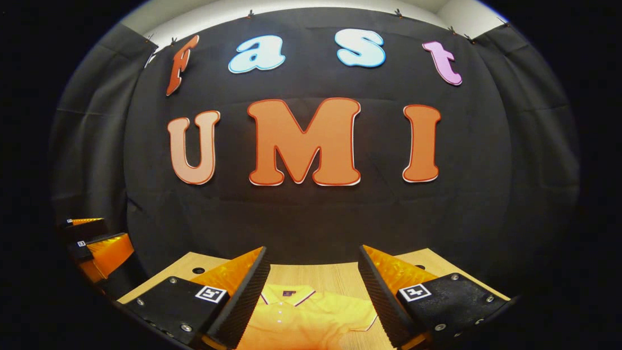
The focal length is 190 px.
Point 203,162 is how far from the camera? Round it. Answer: ~0.58 m
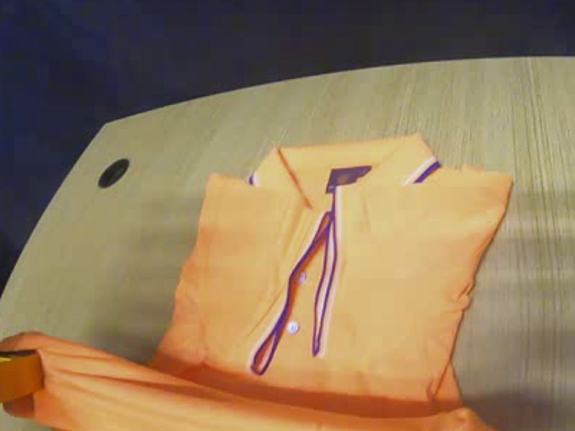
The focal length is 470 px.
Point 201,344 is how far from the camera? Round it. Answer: ~0.35 m
